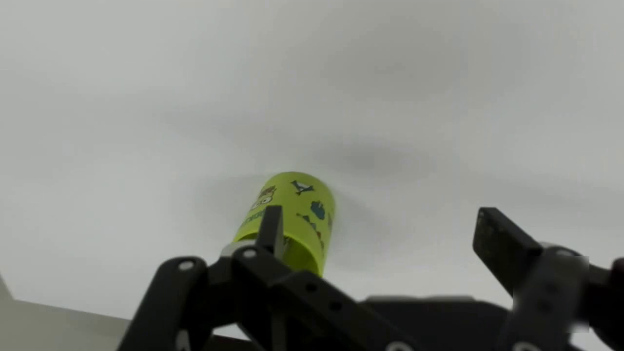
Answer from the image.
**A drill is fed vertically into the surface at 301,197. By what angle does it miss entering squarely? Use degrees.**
approx. 89 degrees

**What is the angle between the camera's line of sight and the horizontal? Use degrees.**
approx. 56 degrees

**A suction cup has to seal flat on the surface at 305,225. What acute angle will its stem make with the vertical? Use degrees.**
approx. 90 degrees

